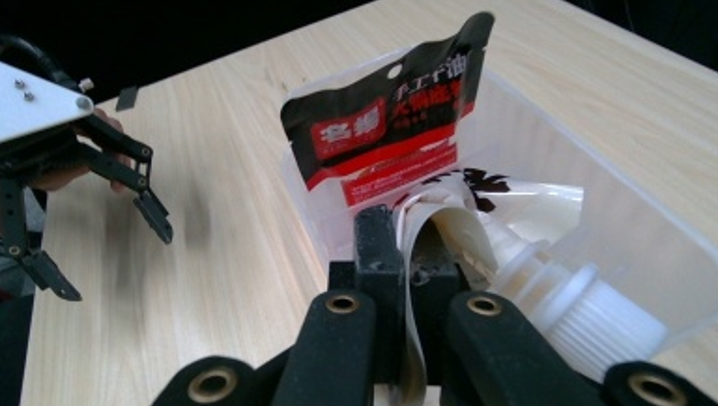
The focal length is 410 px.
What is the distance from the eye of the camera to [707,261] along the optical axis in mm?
169

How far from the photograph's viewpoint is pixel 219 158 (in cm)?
38.9

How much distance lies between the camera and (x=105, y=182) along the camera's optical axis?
1.284ft

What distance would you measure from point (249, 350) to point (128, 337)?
94mm

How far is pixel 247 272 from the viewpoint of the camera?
30.0 cm

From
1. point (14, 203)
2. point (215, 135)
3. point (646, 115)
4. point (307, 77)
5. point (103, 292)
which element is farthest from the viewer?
point (307, 77)

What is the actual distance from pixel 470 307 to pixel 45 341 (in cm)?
33.9

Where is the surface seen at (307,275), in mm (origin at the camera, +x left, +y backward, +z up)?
(37, -290, -52)

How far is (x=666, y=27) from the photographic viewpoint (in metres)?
1.126

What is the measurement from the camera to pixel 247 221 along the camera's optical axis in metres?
0.332

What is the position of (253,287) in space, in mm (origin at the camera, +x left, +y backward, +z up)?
(77, -291, -61)

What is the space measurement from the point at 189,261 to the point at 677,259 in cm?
30.5

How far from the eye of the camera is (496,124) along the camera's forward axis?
263mm

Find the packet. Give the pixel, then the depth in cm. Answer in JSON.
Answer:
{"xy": [393, 124], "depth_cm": 22.3}

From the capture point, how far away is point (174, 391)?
0.053 metres

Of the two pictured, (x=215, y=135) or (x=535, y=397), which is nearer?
(x=535, y=397)

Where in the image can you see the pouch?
(475,236)

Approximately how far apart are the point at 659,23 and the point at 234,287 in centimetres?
136.3

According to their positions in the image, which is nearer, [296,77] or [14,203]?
[14,203]
